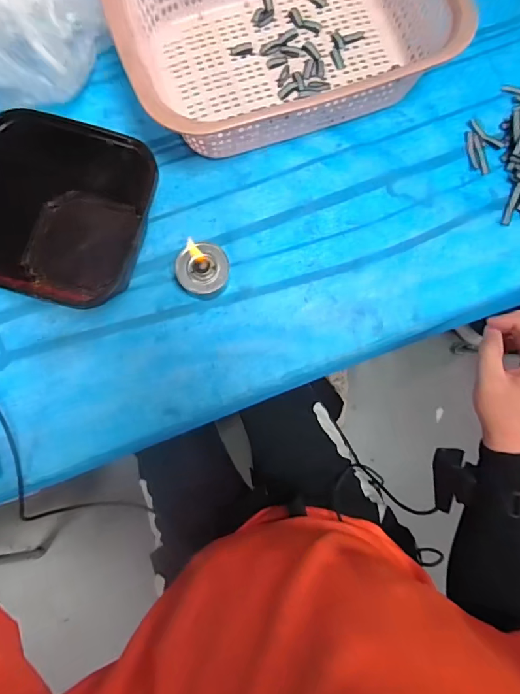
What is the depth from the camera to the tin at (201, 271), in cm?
50.6
